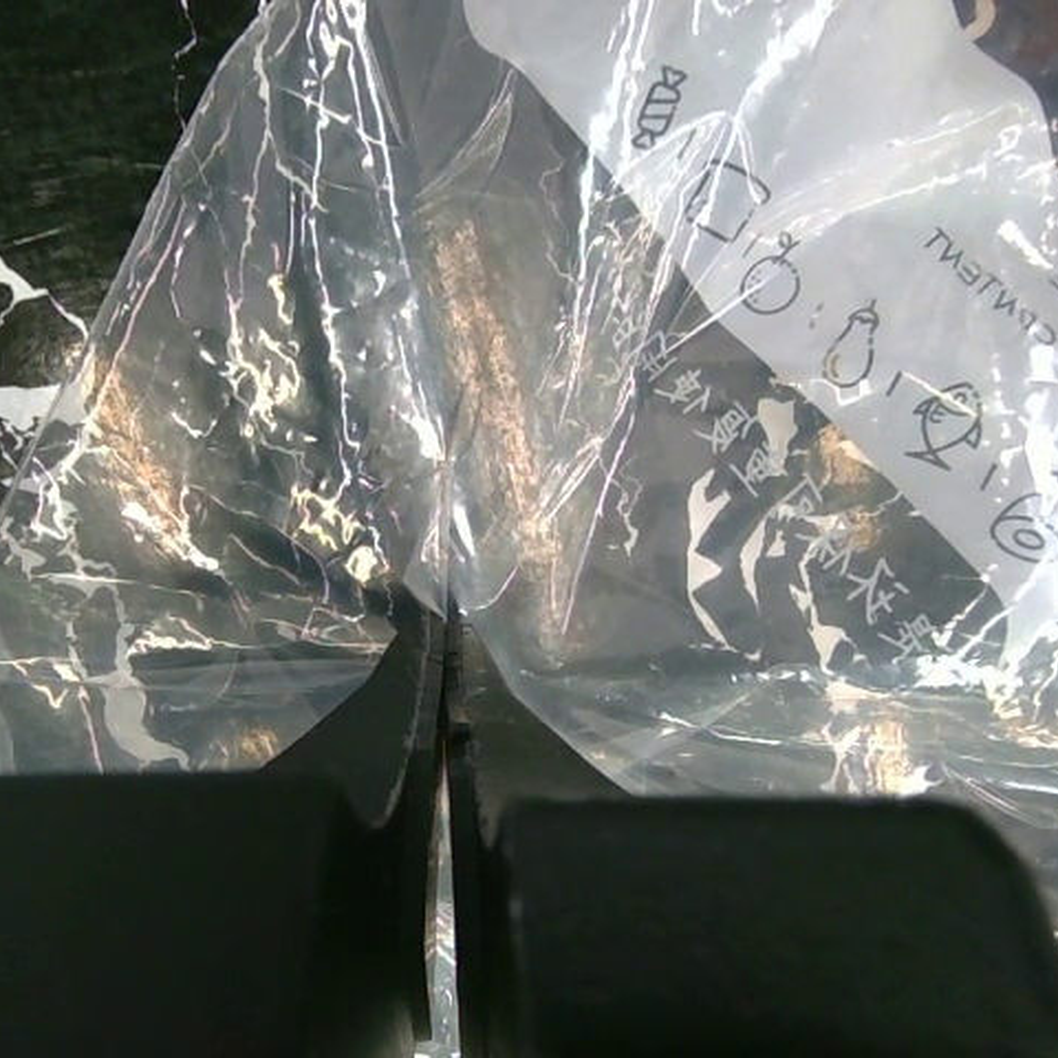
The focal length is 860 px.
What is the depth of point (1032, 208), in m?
0.14
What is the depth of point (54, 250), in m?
0.13
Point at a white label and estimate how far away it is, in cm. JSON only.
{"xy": [838, 166], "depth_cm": 13.5}
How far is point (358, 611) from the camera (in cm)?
14.8
